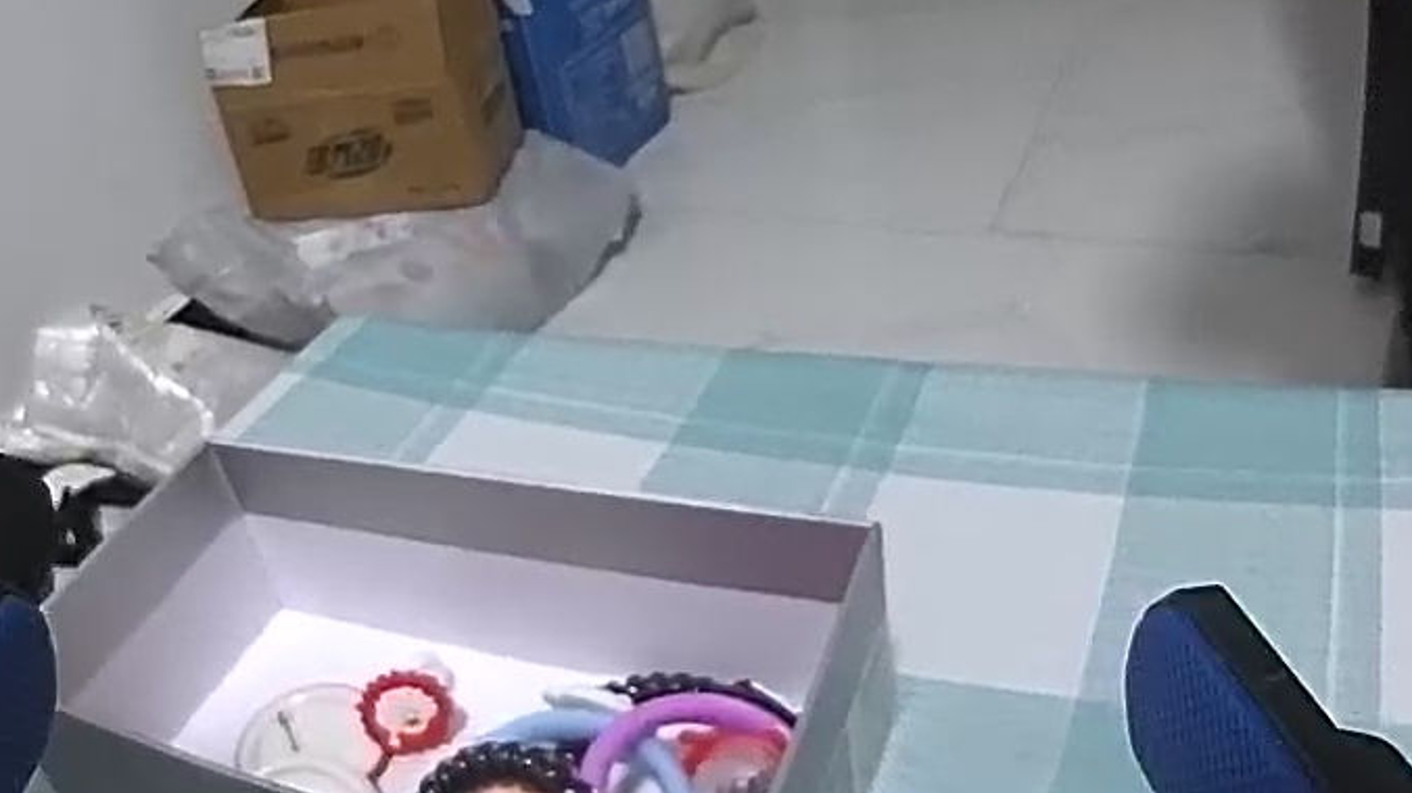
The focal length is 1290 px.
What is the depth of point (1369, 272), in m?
1.014
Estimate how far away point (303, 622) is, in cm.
34.5
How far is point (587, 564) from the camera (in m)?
0.294
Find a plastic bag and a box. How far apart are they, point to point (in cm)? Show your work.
Plastic bag: pixel (512, 257), depth: about 122.8 cm
Box: pixel (278, 568), depth: about 34.4 cm
Gap in the image plane: about 6.3 cm
Depth gap = 122.8 - 34.4 = 88.4 cm
Total distance = sqrt(gap in the image plane^2 + depth gap^2) = sqrt(6.3^2 + 88.4^2) = 88.6 cm
